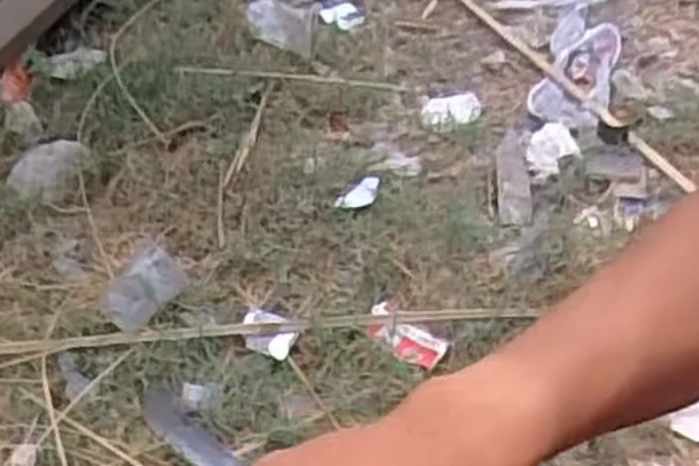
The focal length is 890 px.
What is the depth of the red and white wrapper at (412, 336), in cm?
93.7
